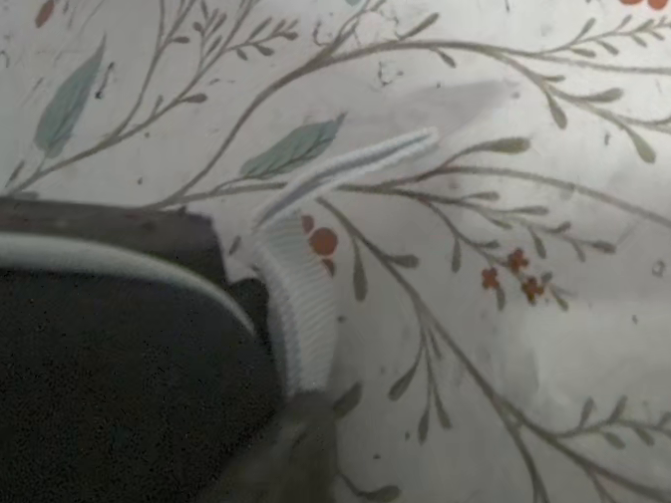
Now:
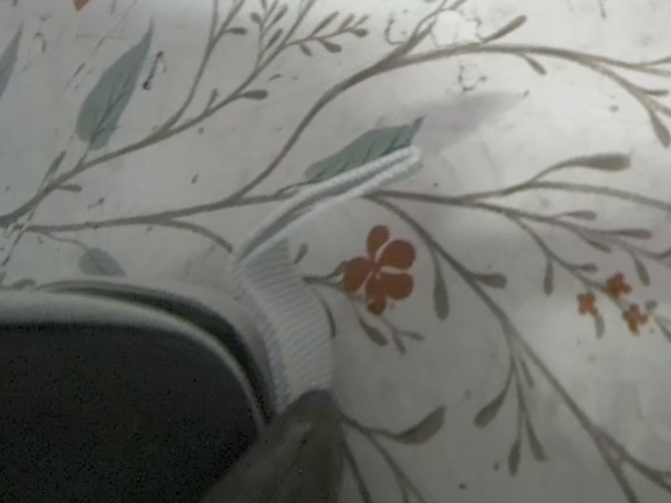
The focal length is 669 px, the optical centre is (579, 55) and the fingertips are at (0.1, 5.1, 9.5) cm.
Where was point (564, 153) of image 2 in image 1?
[472, 139]
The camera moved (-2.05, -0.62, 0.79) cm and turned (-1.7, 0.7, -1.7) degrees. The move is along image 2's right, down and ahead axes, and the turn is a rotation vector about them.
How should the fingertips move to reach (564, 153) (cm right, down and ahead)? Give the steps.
Same point in image 1: (472, 139)
Lens distortion: small
Without the rotation = (472, 139) rotated by (1.7, -0.7, 1.7) degrees = (462, 116)
Shift in x = 462 - 564 = -102 px
Pixels from centre = 462 - 579 = -117 px
Depth = (focal length * move right - pixels from centre * move ahead) / shift = (669 * (-2.05) - (-117) * 0.79) / (-102) = (-1371.45 - (-92.43)) / (-102) = -1279.02 / (-102) = 12.5 cm
Right of the camera = (x - centre x) * depth / focal length = (564 - 579) * 12.5 / 669 = -0.3 cm
Down from the camera = (y - centre y) * depth / focal length = (153 - 55) * 12.5 / 669 = 1.8 cm
Offset = (right, down, depth) - fingertips = (-0.3, 1.8, 12.5) - (0.1, 5.1, 9.5) = (-0.4, -3.3, 3.0) cm
Would closing now pinch that exact spot? no
